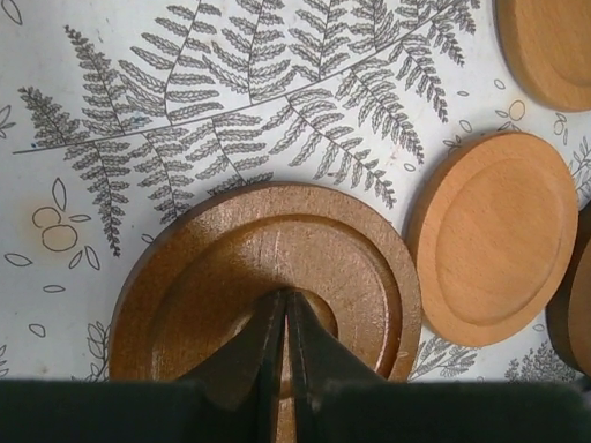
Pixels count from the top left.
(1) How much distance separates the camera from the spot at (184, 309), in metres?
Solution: 0.131 metres or so.
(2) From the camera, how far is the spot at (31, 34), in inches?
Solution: Maybe 4.4 inches.
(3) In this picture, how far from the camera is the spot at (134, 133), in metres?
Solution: Roughly 0.125 metres from the viewpoint.
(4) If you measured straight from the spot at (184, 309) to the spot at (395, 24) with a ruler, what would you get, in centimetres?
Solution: Roughly 11.4 centimetres.
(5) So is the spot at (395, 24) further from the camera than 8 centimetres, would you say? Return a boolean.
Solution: true
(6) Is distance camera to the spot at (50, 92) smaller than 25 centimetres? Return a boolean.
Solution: true
